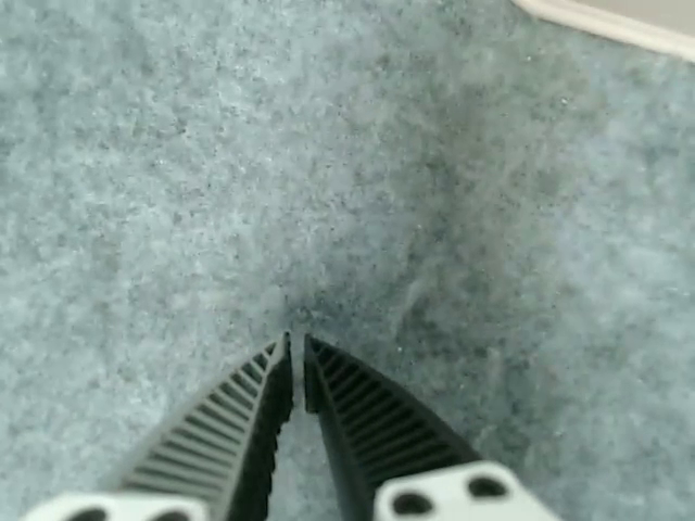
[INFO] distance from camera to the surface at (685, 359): 6 inches.
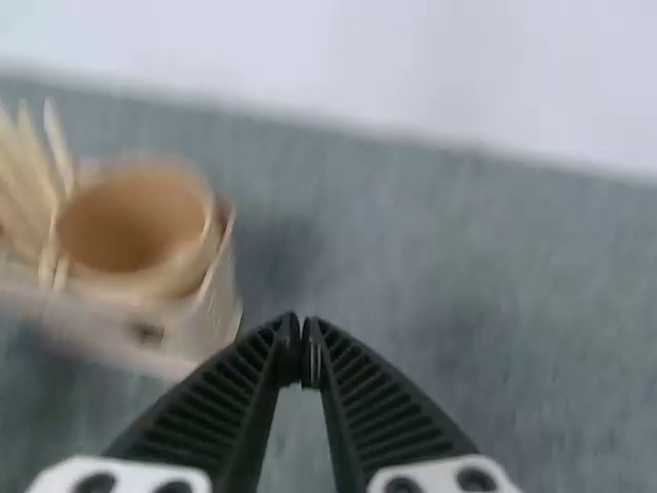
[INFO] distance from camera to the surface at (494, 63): 17 inches.
